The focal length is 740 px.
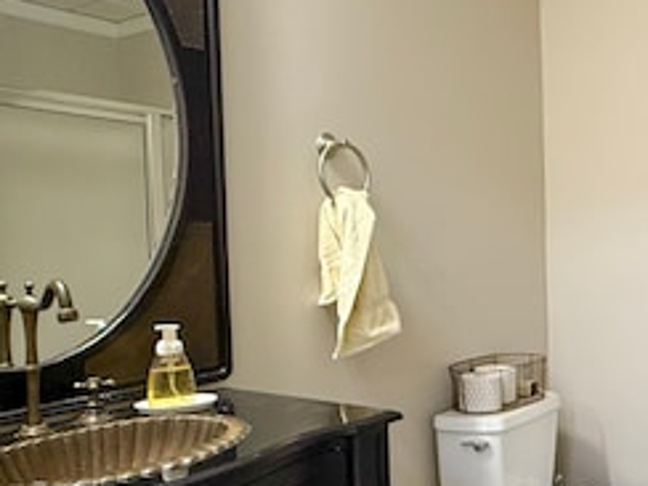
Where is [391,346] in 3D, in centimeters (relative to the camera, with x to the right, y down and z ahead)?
(20, 28, 205)

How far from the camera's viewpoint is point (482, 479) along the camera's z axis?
6.77ft

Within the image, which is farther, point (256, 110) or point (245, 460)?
point (256, 110)

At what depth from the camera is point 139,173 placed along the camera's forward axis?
1.60 m

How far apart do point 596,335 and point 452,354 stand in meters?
0.57

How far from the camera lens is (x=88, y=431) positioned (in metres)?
1.37

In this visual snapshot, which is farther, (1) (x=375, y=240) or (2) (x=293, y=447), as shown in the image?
(1) (x=375, y=240)

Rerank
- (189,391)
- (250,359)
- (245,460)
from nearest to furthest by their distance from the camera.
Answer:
(245,460)
(189,391)
(250,359)

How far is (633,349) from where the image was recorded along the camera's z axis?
7.55 ft

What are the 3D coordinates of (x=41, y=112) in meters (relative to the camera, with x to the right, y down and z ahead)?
(-0.48, -0.24, 1.51)

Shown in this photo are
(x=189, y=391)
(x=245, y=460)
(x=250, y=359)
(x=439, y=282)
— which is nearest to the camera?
(x=245, y=460)

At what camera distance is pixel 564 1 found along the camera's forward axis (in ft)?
8.01

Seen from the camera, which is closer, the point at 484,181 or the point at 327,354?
the point at 327,354

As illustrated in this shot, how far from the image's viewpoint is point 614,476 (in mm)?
2370

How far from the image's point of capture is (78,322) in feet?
4.91

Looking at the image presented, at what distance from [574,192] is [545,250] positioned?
0.24 meters

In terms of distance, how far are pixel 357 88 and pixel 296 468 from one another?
1.06 meters

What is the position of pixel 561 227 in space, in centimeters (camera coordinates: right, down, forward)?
(83, -5, 249)

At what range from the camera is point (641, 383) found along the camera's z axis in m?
2.29

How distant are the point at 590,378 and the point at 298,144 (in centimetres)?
133

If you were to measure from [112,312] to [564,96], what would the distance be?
1.64m

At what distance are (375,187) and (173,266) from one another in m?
0.60

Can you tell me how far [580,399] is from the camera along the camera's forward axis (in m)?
2.46
